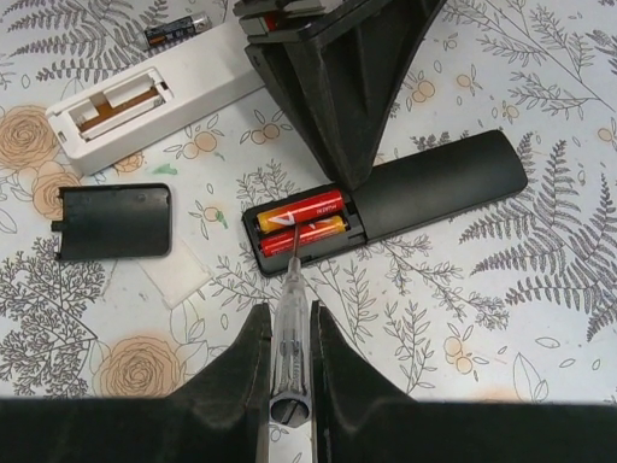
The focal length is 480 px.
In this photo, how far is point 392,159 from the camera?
0.267m

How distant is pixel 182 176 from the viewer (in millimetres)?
255

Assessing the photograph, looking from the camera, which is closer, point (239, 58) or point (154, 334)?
point (154, 334)

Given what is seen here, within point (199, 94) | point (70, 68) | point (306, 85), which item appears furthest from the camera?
point (70, 68)

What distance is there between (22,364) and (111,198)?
0.090 meters

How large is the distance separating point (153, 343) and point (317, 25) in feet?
0.522

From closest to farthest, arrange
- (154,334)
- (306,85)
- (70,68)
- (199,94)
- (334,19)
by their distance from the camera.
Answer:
(334,19) < (306,85) < (154,334) < (199,94) < (70,68)

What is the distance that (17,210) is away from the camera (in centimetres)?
24.3

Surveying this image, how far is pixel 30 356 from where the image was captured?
8.64 inches

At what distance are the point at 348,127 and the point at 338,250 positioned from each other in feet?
0.201

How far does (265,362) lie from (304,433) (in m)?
0.137

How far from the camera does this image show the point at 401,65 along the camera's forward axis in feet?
0.721

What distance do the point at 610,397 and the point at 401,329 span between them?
10.8cm

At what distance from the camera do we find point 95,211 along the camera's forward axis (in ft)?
0.779

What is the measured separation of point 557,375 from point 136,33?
0.983 feet

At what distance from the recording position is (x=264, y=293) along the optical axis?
238mm

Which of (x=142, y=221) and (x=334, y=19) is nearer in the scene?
(x=334, y=19)

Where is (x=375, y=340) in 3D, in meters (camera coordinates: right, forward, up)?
(0.033, 0.233, -0.054)

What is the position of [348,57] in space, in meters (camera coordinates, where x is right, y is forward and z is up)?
(0.017, 0.204, 0.074)

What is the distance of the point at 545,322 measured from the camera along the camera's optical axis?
242 millimetres

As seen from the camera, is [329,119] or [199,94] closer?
[329,119]

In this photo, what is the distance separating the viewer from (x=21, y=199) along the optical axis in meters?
0.245

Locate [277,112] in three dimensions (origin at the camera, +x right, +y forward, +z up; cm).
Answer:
(-1.8, 27.2, 6.7)
